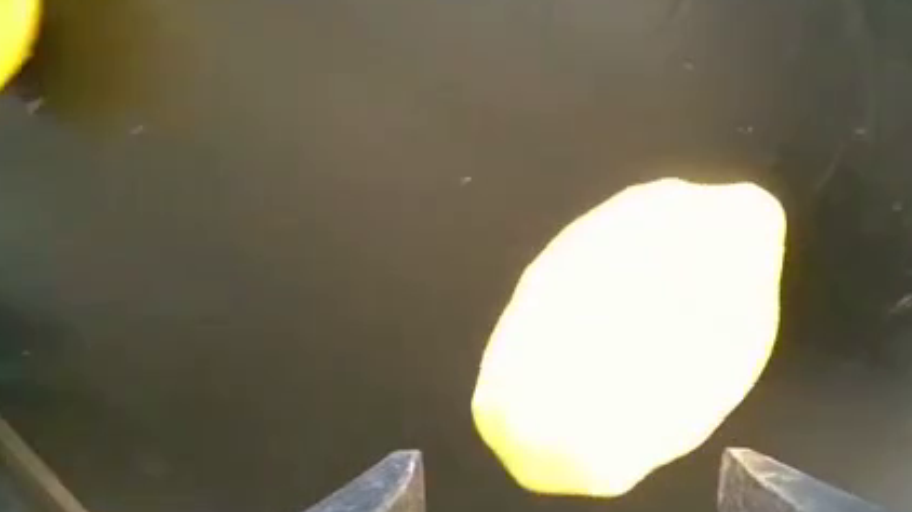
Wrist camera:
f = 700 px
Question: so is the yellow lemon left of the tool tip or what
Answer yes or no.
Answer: no

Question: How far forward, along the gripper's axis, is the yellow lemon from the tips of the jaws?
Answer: about 2.8 cm

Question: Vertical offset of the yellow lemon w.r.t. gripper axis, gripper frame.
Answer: up by 1.3 cm

